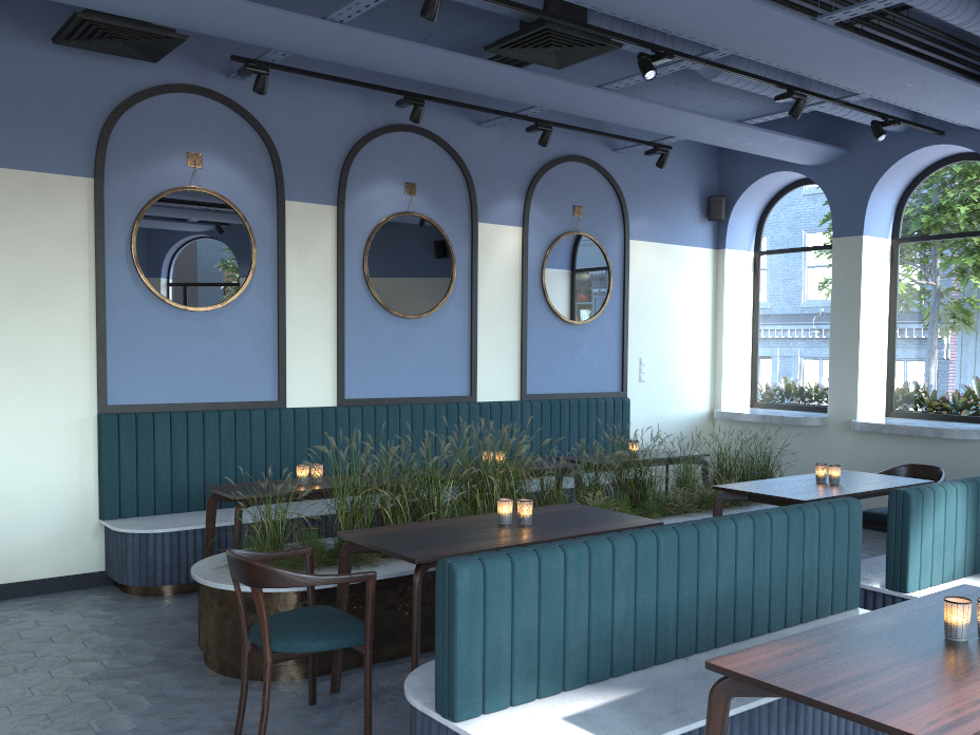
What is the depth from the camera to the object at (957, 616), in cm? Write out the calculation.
Edge pixels: (958, 596), (956, 641)
Physical size parallel to the image plane ~ 13.6 cm
Size in the image = sqrt((958 - 956)**2 + (641 - 596)**2) = 45 px
Focal length ~ 940 px
Distance = focal length * physical size / size in the image = 940 * 13.6 / 45 = 284.1 cm
